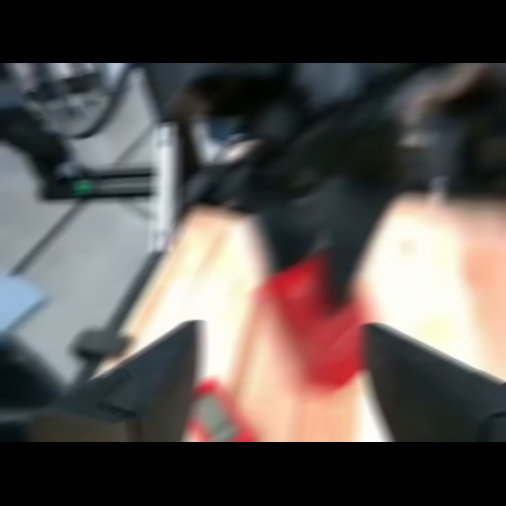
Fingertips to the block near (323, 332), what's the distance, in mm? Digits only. 67
